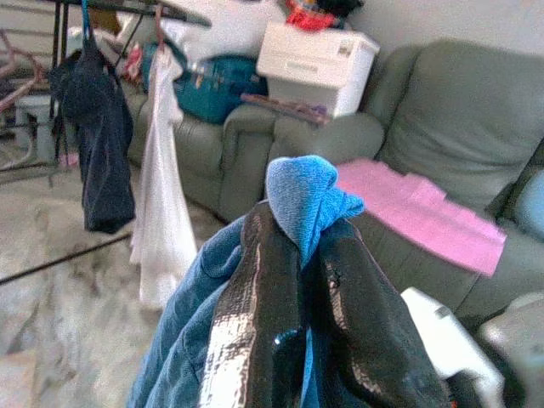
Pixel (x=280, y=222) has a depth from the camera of 3 in.
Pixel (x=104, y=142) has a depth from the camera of 26 in.
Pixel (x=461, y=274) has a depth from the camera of 34 in.
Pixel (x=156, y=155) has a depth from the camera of 31 in.
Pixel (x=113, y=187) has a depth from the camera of 25 in.
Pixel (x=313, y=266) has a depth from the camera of 3 in.
